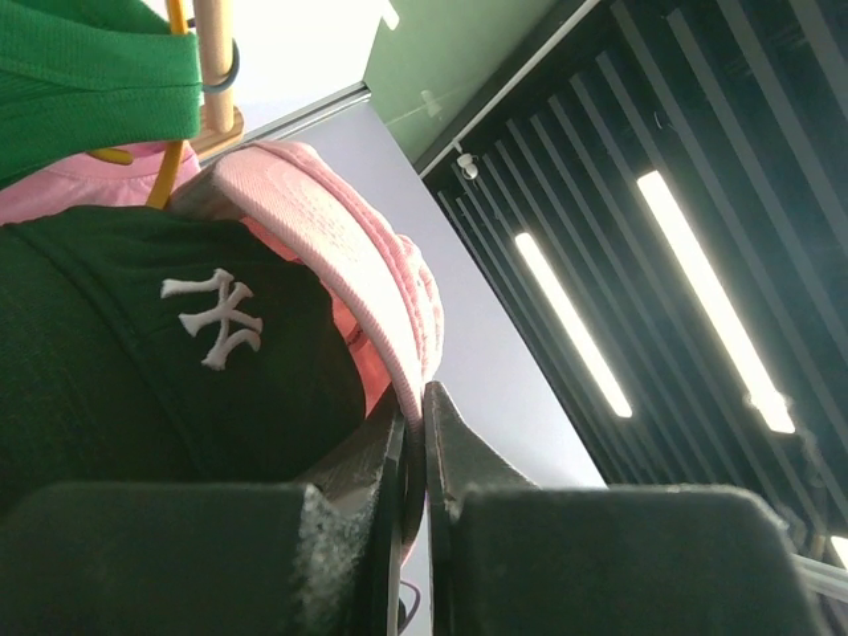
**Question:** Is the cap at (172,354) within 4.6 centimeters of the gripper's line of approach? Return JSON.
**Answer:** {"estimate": false}

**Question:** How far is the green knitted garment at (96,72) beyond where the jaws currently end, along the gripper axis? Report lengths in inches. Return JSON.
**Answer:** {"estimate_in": 5.3}

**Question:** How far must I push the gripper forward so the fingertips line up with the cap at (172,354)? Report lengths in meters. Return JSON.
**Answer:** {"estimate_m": 0.006}

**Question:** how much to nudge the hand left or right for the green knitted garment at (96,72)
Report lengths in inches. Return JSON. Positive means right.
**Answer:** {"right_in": -5.3}

